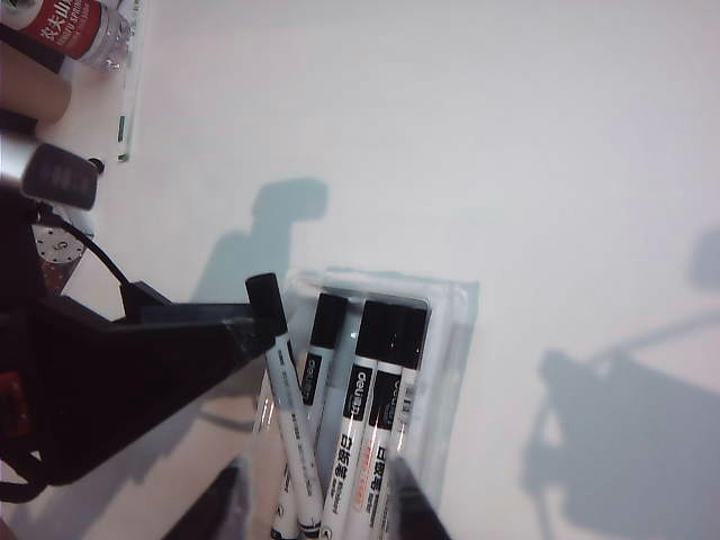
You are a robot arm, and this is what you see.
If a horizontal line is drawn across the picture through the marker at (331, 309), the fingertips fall below it.
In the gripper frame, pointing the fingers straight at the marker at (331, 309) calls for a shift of 2 centimeters to the left and 9 centimeters down.
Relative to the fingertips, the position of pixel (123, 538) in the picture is lower.
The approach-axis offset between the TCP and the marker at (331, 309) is 18 centimeters.
